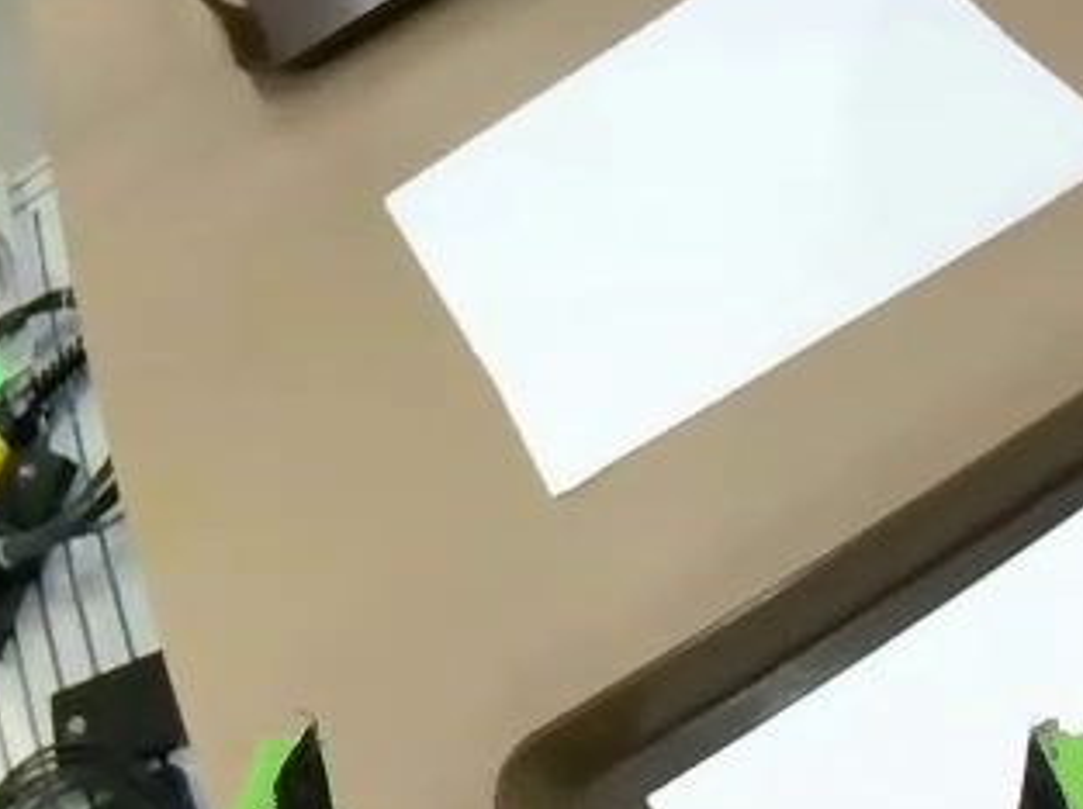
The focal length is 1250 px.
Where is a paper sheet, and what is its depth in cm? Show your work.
Position in the image: (811, 136)
Opposite edges: (472, 340), (992, 24)
Span in pixels = sqrt((992 - 472)^2 + (340 - 24)^2) = 608 px
Actual span: about 29.5 cm
Depth = focal length * actual span / span in pixels = 1250 * 29.5 / 608 = 60.6 cm
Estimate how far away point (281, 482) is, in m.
0.567
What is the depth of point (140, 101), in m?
0.743
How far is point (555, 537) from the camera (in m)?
0.515
